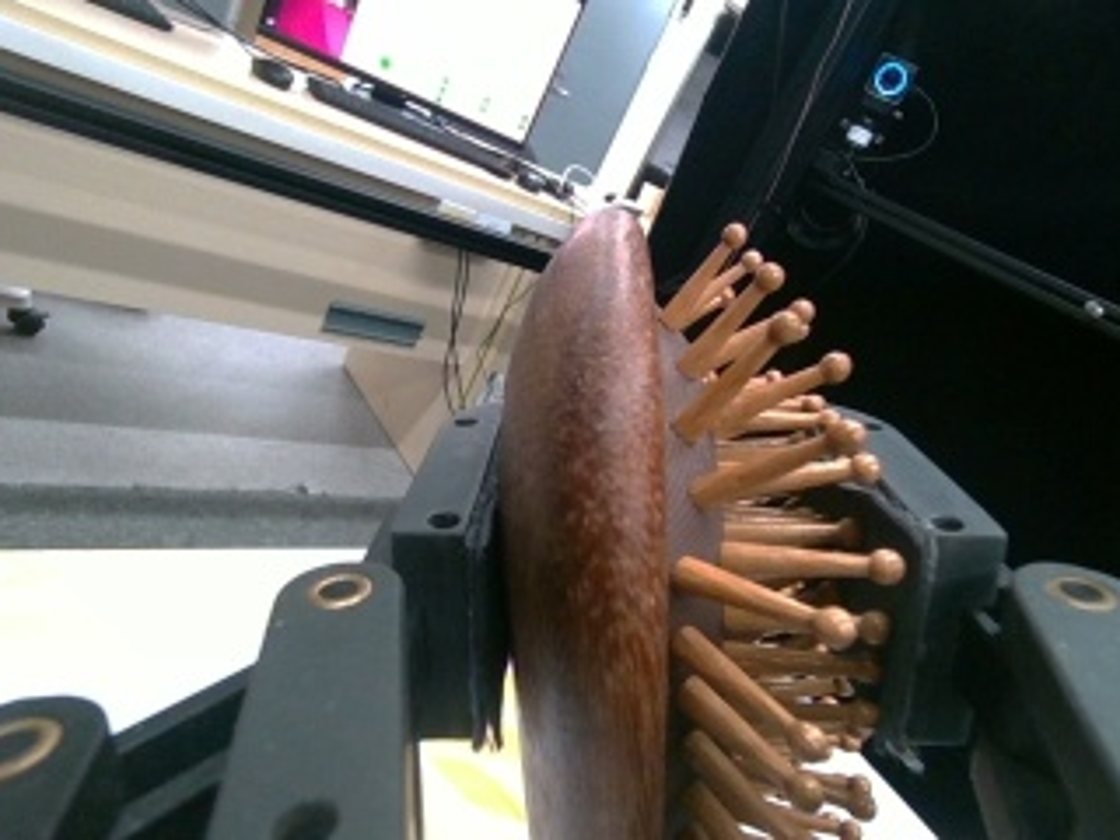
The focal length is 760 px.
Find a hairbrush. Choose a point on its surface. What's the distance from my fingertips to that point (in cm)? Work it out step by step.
Where the fingertips would meet: at (647, 470), depth ≈ 11.4 cm
Hairbrush: at (593, 540), depth ≈ 7.1 cm
Forward = object depth - fingertip depth = 7.1 - 11.4 = -4.3 cm
Right of the fingertips ≈ -0.9 cm
Down from the fingertips ≈ 0.4 cm
Total distance = sqrt(forward^2 + right^2 + down^2) = sqrt((-4.3)^2 + (-0.9)^2 + 0.4^2) = 4.4 cm
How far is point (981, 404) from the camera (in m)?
1.250
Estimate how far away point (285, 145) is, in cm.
122.4
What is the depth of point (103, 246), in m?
1.231
